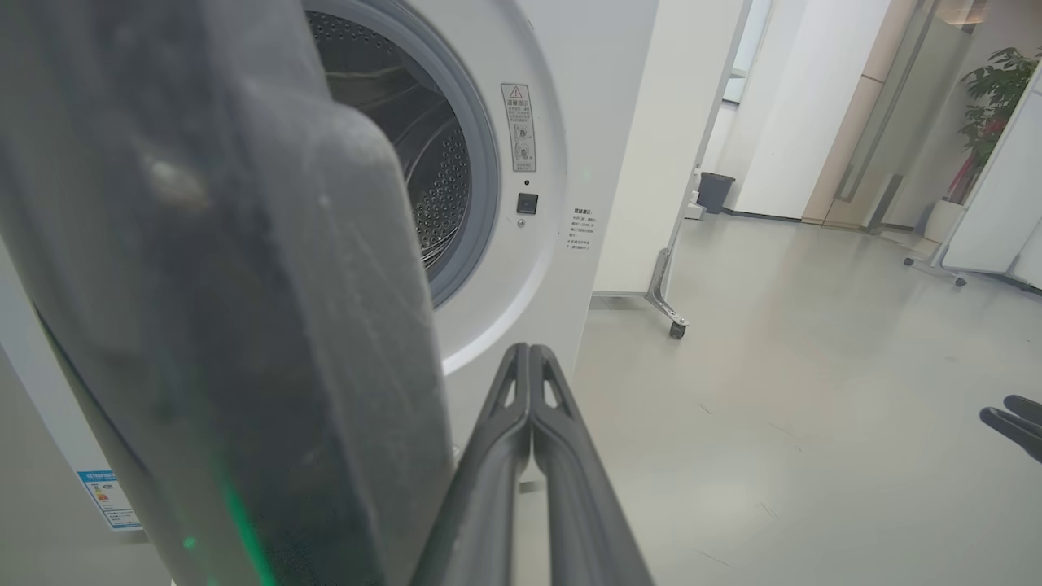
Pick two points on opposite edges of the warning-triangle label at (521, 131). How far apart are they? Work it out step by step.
True size ≈ 7.8 cm
Endpoints: (514, 84), (527, 171)
Size in pixels = √((527 − 514)² + (171 − 84)²) = 88 px
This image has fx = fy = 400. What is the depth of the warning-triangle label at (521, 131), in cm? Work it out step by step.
Distance = focal length × true size / size in pixels = 400 × 7.8 / 88 = 35.5 cm
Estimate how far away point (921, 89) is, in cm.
251.2
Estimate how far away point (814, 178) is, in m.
2.756
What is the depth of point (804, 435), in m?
0.944
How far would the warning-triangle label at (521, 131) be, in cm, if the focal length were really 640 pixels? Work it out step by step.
Distance = focal length × true size / size in pixels = 640 × 7.8 / 88 = 56.7 cm
